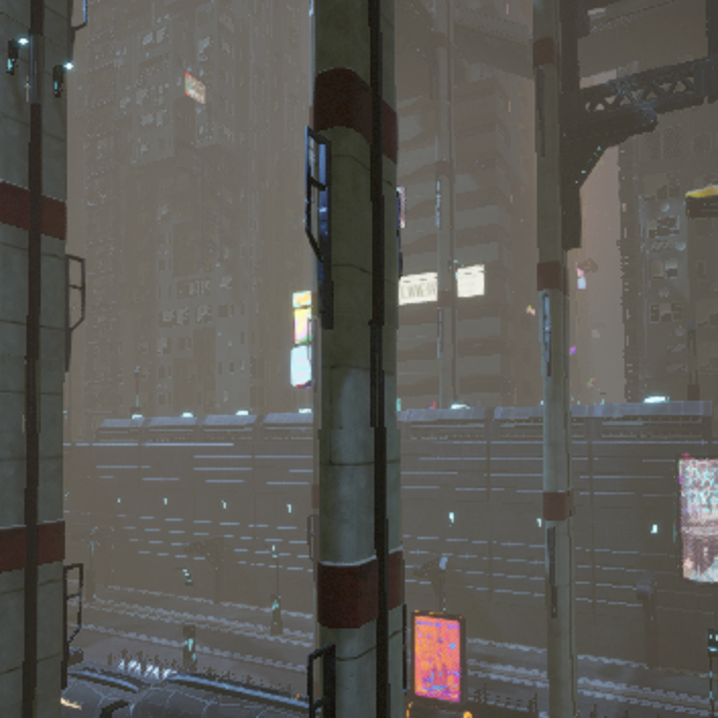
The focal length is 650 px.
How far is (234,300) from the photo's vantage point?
6884cm

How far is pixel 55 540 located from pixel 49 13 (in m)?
14.8

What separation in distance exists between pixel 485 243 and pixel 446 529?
993 inches

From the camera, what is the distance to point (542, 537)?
37171mm

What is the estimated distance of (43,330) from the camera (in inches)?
714

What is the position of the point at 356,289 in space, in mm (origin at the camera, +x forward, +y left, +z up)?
(12039, 25, 1226)

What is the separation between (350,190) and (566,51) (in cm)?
2012

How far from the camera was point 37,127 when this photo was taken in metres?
18.4

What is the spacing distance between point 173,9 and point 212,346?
37.9 metres

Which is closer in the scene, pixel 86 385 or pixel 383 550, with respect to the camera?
pixel 383 550

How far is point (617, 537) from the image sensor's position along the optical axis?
35160 mm

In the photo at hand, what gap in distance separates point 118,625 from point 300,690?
688 inches

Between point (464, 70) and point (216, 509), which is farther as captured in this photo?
point (464, 70)

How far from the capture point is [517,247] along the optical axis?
57.3 metres

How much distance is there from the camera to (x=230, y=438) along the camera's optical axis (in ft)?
164

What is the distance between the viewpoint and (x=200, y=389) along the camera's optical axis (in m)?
72.1

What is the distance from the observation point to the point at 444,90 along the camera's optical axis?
46.3 meters

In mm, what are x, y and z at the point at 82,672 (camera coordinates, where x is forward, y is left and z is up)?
(21833, 9487, -10808)

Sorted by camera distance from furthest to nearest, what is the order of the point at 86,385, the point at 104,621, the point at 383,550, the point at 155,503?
the point at 86,385 > the point at 155,503 > the point at 104,621 > the point at 383,550

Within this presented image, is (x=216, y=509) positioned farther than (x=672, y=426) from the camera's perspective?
Yes

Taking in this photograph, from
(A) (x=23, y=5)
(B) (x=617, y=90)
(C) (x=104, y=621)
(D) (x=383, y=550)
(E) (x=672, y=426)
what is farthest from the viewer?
(C) (x=104, y=621)

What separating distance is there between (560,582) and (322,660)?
15722 mm

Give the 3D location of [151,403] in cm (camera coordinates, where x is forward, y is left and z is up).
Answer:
(7351, 2326, -526)
